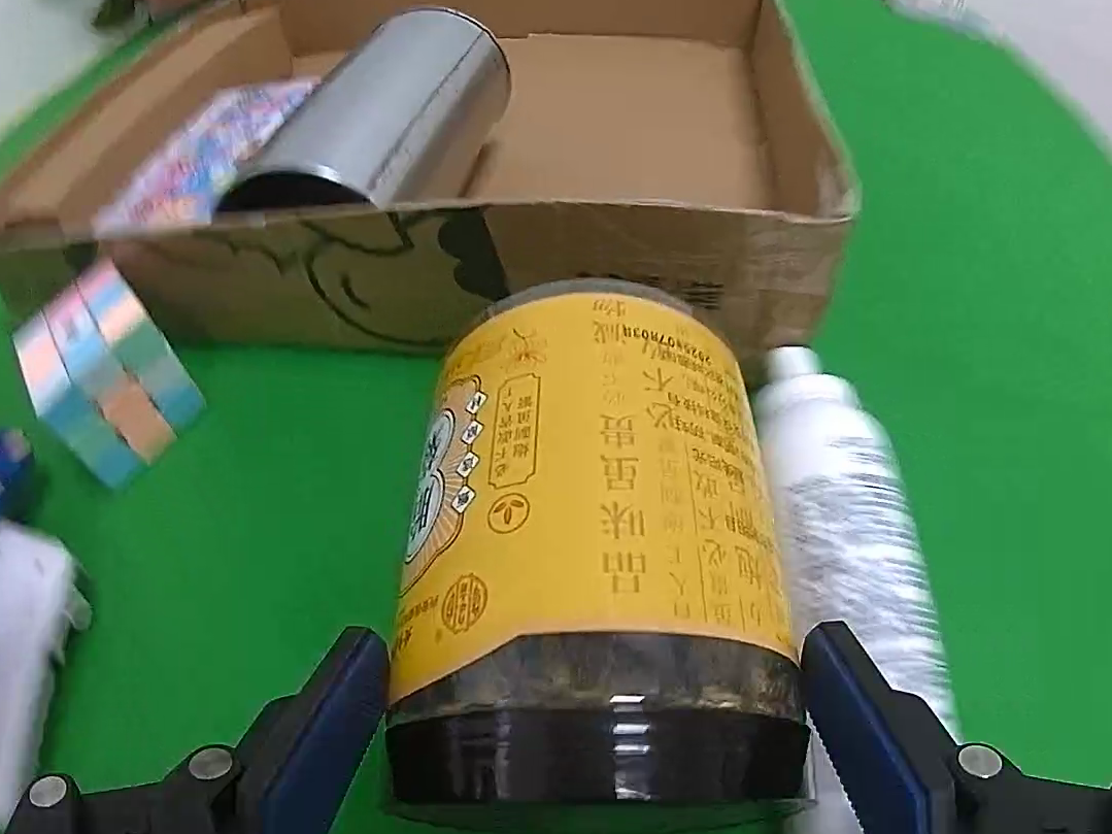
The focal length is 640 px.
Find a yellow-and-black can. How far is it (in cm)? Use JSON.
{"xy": [595, 667], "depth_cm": 9.1}
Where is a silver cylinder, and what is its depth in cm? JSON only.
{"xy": [400, 118], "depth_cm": 22.8}
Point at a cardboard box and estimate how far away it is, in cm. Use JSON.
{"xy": [664, 145], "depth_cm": 35.0}
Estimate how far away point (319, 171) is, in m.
0.197
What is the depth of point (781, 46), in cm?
32.0
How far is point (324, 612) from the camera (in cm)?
20.7
